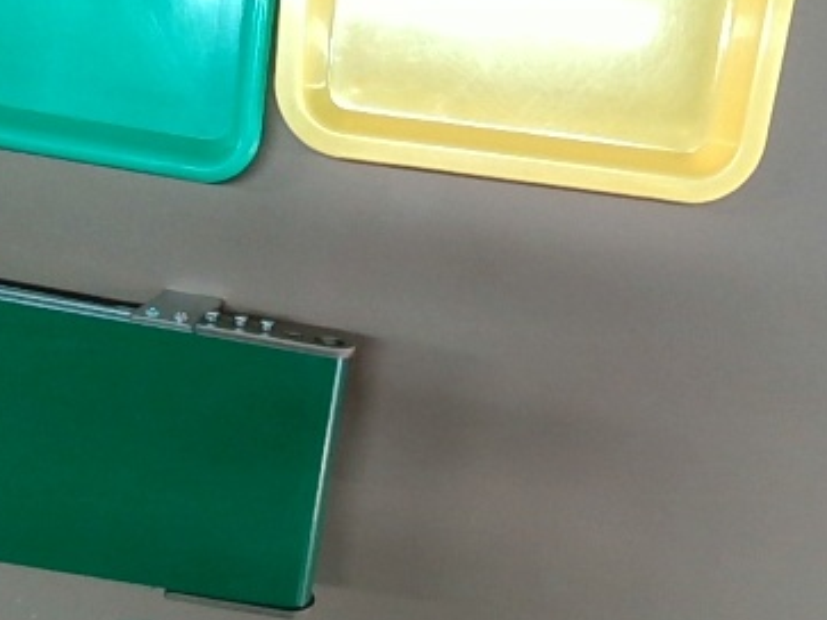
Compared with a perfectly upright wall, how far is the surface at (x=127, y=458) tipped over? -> 89°
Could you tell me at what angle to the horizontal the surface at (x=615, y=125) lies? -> 1°
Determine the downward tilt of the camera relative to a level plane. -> 77°
